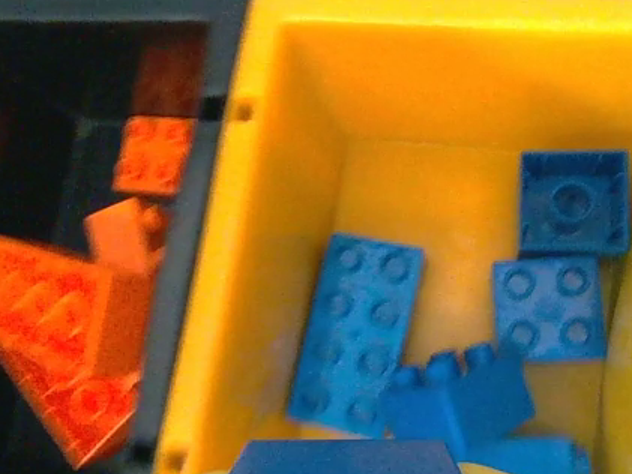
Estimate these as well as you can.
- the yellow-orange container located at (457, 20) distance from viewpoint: 14 centimetres
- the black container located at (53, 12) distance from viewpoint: 18 centimetres
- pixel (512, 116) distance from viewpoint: 18 centimetres
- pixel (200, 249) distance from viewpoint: 15 centimetres
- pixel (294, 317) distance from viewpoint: 19 centimetres
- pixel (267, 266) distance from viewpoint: 16 centimetres
